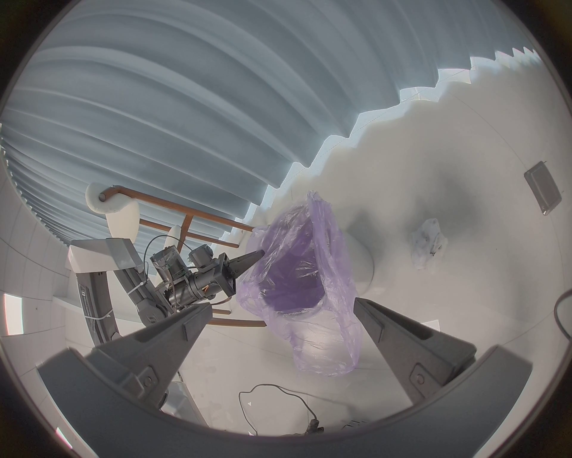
Report the depth value at the point at [400, 120]. A rough figure will do. Don't use digits. thirty-eight centimetres
Does the camera see the point at [419, 223] at a greater distance than the point at [182, 154]? Write 1 for yes and 0 for no. 0
Let me know the depth of the point at [321, 171]. A rough figure will do. Don't use digits. sixty-two centimetres
What's the depth of the point at [409, 159] in this frame? A rough figure will do. Don't use digits. thirty-six centimetres
Checking: how far is the point at [376, 255] from my camera right now? A rough figure will do. Don't use digits. thirty-eight centimetres
How far off is the point at [362, 229] from whoever took this picture? A rough figure will do. Don't use digits. forty-three centimetres
Between the point at [362, 229] and the point at [376, 255], how far is it? A rough figure will do. Don't use digits. nine centimetres
What's the distance between the point at [419, 223] and the point at [409, 159]? A rough figure will do. Don't use digits. twenty centimetres
